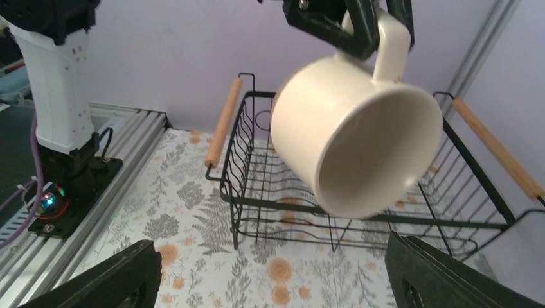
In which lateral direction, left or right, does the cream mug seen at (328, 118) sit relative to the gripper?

right

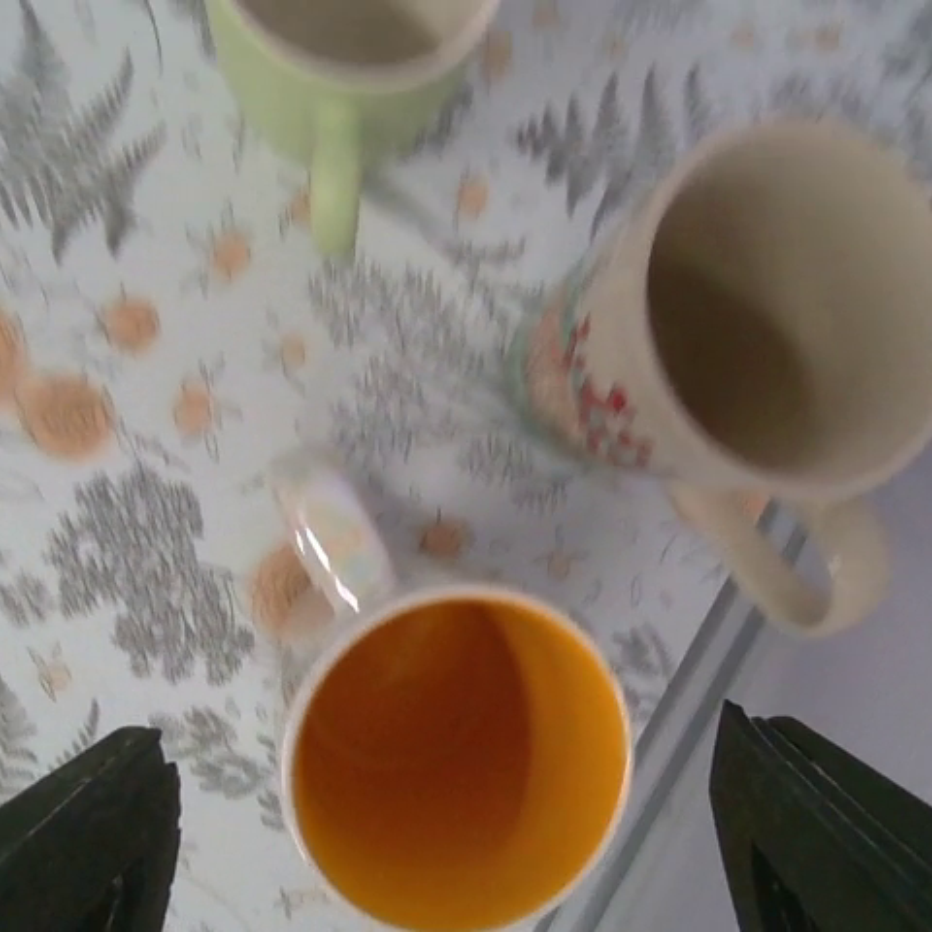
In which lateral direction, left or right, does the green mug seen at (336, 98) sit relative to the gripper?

left

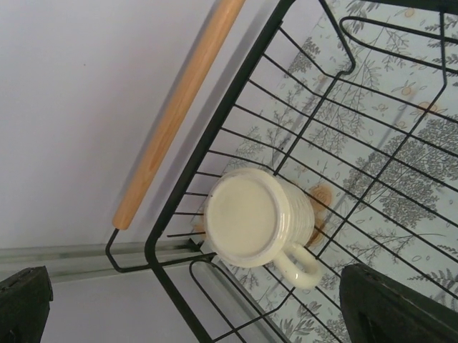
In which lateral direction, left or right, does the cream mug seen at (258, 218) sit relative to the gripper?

right

